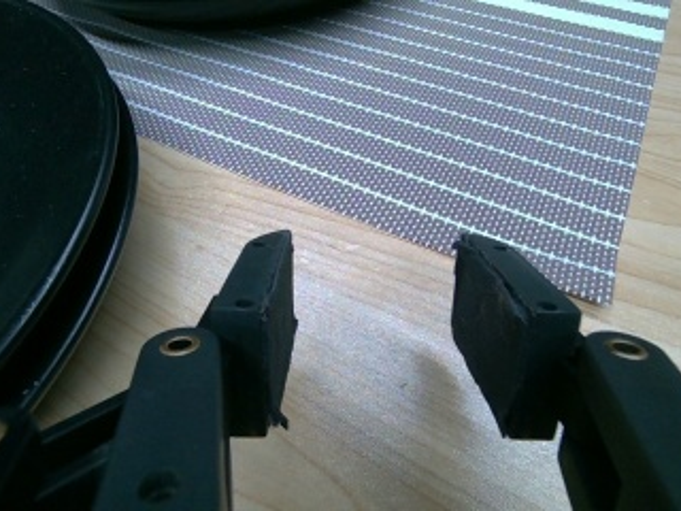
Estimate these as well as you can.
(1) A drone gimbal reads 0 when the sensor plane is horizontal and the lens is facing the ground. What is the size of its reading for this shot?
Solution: About 36°
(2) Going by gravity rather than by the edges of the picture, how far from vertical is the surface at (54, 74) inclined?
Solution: About 56°
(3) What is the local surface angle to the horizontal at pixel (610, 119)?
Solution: About 0°
